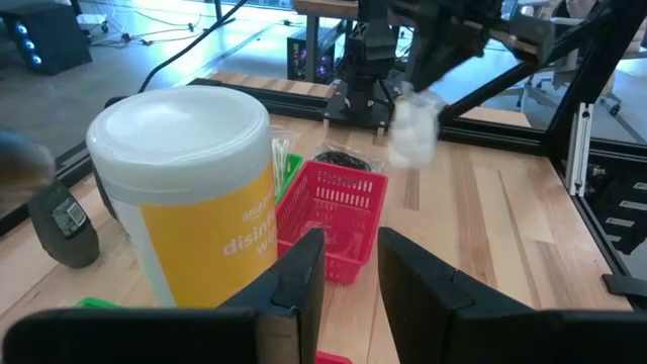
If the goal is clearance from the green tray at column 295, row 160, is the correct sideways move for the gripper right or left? right
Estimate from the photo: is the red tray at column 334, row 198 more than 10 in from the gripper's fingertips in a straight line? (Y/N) Y
